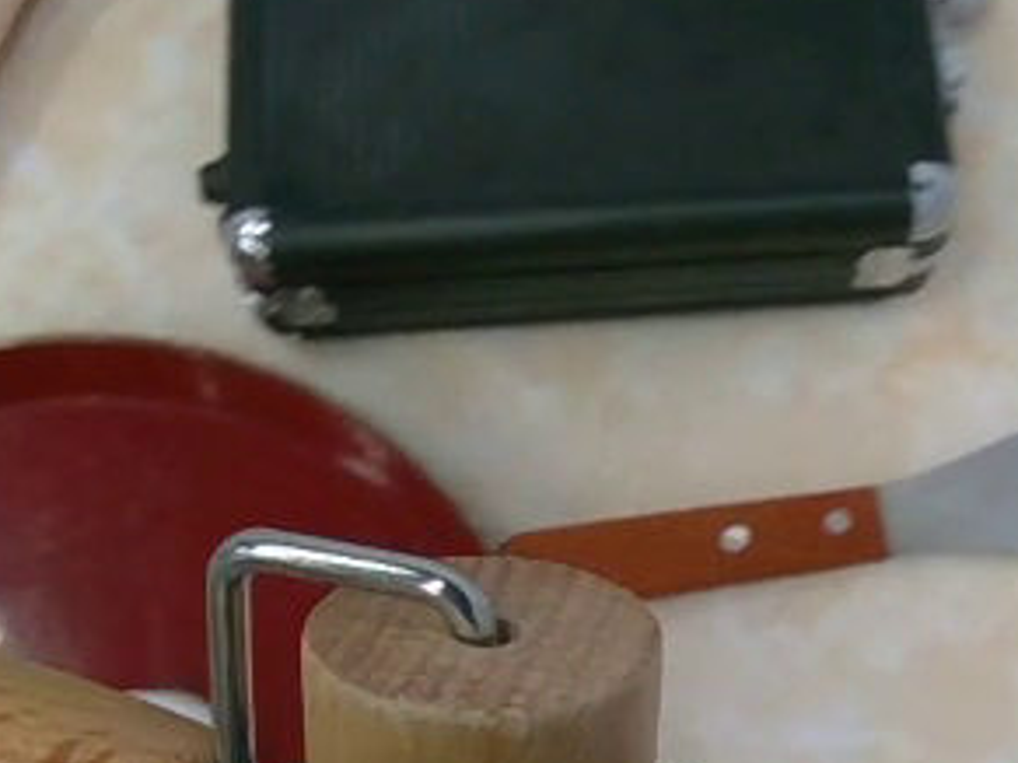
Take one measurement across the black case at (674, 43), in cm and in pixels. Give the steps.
True size ≈ 20.4 cm
Edges: (232, 43), (946, 43)
Apparent size = 946 − 232 = 714 px
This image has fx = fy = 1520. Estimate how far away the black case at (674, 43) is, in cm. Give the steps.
Depth = focal length × true size / apparent size = 1520 × 20.4 / 714 = 43.4 cm
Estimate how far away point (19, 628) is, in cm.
45.4
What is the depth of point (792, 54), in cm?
42.6
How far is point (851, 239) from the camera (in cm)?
42.1
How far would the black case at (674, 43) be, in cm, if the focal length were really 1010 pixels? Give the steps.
Depth = focal length × true size / apparent size = 1010 × 20.4 / 714 = 28.9 cm
